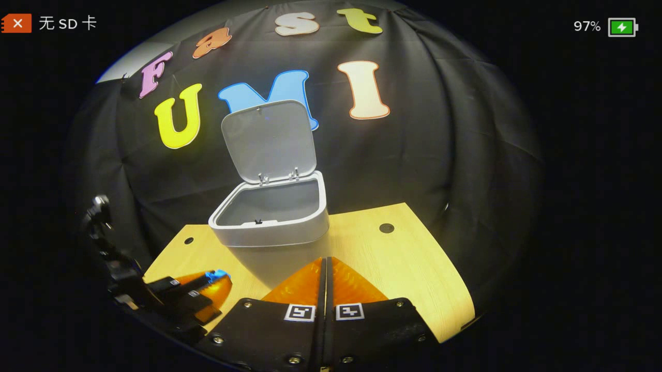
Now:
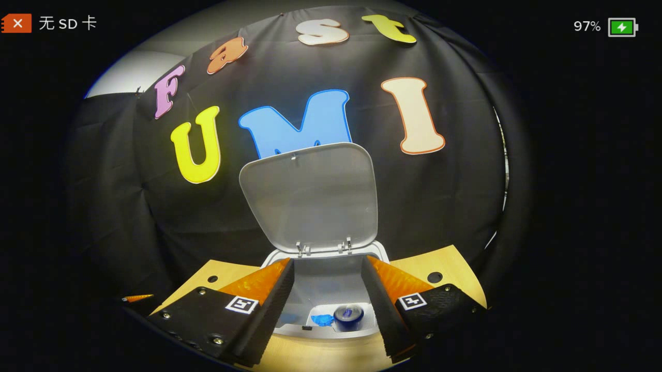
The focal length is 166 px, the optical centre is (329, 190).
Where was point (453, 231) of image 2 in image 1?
[403, 189]
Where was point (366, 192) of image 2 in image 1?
[305, 133]
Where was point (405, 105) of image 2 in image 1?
[356, 82]
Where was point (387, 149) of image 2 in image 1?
[338, 115]
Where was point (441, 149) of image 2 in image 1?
[386, 116]
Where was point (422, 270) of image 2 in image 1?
[374, 222]
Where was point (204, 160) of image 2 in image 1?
[185, 127]
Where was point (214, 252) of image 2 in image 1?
[189, 215]
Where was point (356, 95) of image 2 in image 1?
[315, 74]
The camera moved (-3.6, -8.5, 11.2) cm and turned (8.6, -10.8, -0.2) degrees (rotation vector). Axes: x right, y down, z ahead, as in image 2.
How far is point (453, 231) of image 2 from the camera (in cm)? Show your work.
In image 1: (403, 189)
Lens distortion: too large to triangulate
Estimated depth ~ 49.4 cm
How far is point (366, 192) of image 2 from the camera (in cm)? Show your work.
In image 1: (305, 133)
Lens distortion: too large to triangulate
Estimated depth ~ 21.9 cm
